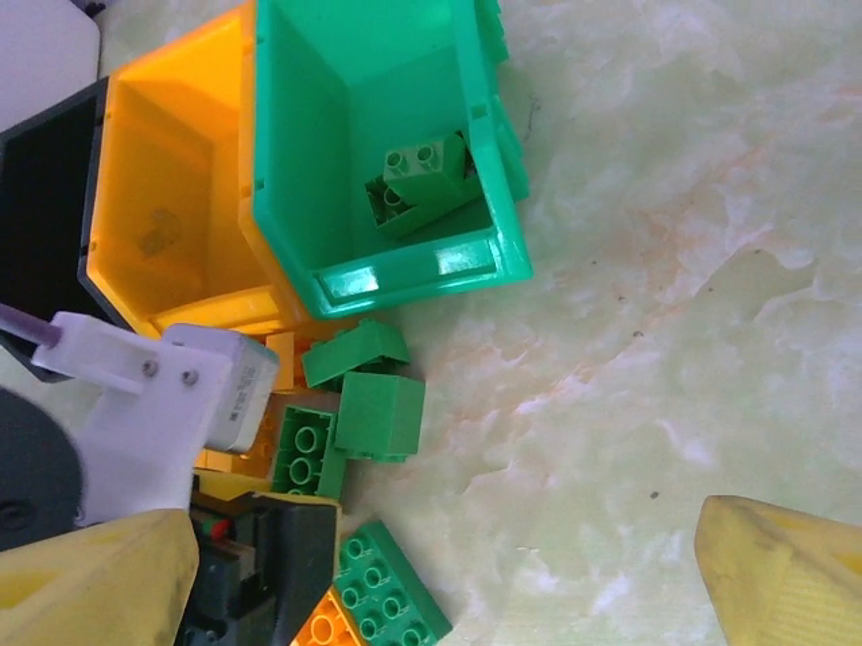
If this photo were printed on thin paper and viewed from the back against a light, which side would the orange-yellow container @ (181, 255) be on, left or right?
A) left B) right
B)
If this photo were flipped upside down, would the green lego @ (393, 608) appear above the green brick @ (372, 346)?
A) no B) yes
B)
